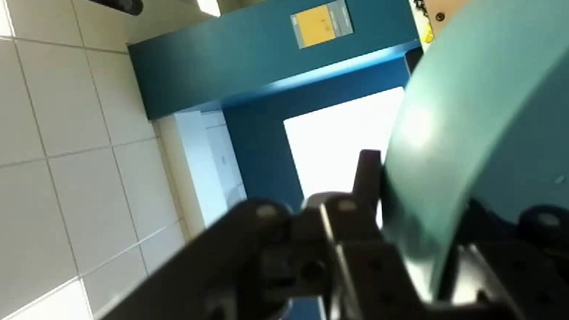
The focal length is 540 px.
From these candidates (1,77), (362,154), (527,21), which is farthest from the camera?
(1,77)

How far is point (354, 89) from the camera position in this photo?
169.58 inches

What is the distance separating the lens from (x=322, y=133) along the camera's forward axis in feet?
13.65

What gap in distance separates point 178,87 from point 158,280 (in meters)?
3.73

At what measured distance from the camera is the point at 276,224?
0.12 meters

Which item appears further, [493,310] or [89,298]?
[89,298]

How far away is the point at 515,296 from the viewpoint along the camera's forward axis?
90mm

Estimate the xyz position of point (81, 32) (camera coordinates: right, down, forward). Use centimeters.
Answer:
(-112.3, -70.5, 293.2)

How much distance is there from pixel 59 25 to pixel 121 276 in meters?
1.34

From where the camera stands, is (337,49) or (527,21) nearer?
(527,21)

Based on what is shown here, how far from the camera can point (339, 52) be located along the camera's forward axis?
372.5cm

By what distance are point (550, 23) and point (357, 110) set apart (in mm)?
4069

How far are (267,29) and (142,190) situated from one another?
1.41m

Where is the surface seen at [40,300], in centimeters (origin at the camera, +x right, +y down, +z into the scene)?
(-97.7, 56.1, 220.6)

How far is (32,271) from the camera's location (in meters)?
2.22

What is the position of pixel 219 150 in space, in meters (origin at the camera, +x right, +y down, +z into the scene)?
(-0.506, -0.080, 4.176)

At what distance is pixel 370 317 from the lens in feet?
0.28

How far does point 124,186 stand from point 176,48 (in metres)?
1.16

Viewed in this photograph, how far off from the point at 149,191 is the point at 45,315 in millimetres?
1130

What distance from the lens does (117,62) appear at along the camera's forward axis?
3.24 metres

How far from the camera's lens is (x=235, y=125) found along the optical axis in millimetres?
4428

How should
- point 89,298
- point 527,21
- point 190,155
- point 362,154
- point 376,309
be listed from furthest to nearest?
point 190,155 > point 89,298 > point 362,154 > point 527,21 > point 376,309

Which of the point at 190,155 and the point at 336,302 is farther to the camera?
the point at 190,155
